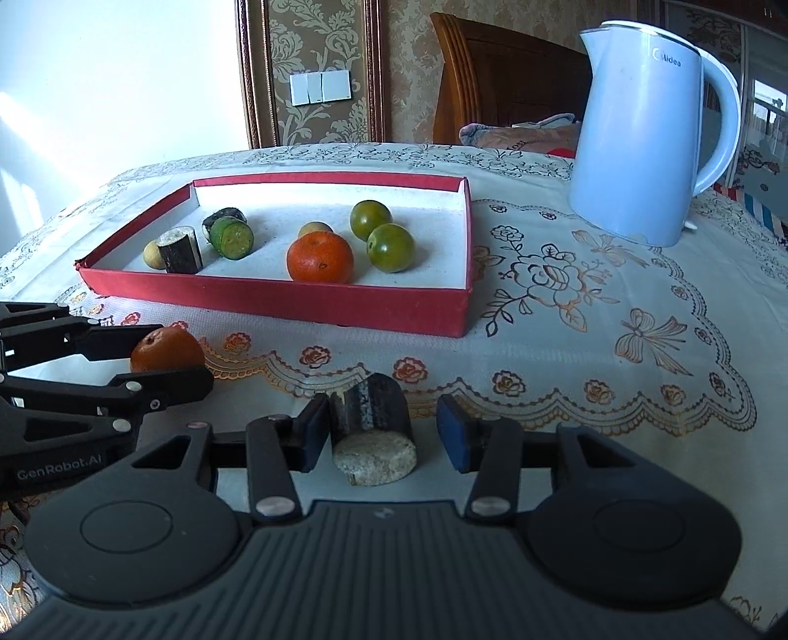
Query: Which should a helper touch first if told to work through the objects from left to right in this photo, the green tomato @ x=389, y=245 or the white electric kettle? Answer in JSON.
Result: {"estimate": "the green tomato"}
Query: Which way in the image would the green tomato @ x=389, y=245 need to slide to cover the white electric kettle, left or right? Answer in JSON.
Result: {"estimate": "right"}
